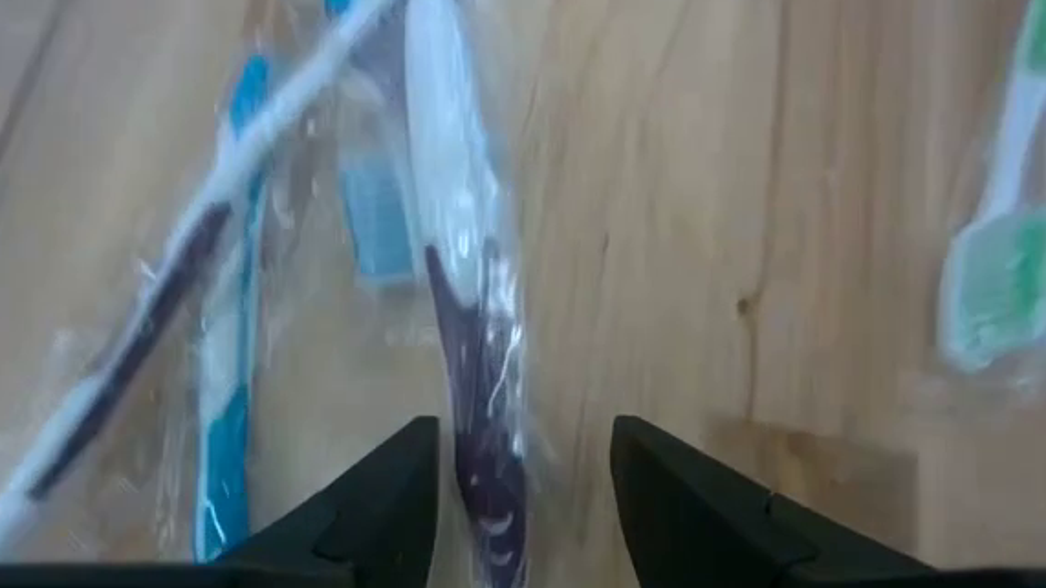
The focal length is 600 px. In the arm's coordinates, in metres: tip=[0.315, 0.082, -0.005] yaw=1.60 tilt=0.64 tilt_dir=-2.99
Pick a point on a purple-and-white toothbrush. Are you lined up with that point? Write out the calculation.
Purple-and-white toothbrush: at (469, 361)
Spot straight below the gripper: (537, 437)
Error right in the image ≈ -0.013 m
Error up in the image ≈ 0.014 m
Image right, in the arm's axes = (cos(yaw), sin(yaw)) = (cos(1.60), sin(1.60)) = (-0.029, 1.000)
Image up, in the arm's axes = (-sin(yaw), cos(yaw)) = (-1.000, -0.029)
Move = error right · image right + error up · image up = -0.013 · (-0.029, 1.000) + 0.014 · (-1.000, -0.029) = (-0.014, -0.013) m
Target = tip + move = (0.315, 0.082) + (-0.014, -0.013) = (0.301, 0.069) m
Length of the move = √((-0.014)² + (-0.013)²) = 0.019 m
Lined up (within 0.02 m)? 0.019 < 0.02, so yes
